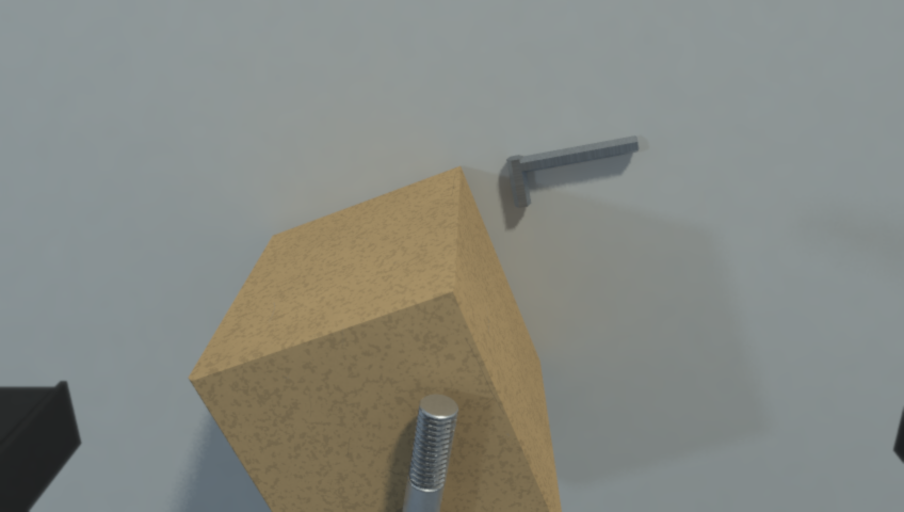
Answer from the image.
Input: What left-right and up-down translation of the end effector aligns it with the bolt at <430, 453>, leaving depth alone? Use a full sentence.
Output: The gripper is lined up with the bolt at <430, 453> once it moves 1.1cm left and 6.1cm down.
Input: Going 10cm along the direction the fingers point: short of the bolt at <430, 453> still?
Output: No.
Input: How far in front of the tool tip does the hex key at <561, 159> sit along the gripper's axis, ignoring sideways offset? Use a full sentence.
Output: The along-axis distance from the fingertips to the hex key at <561, 159> works out to 17.3cm.
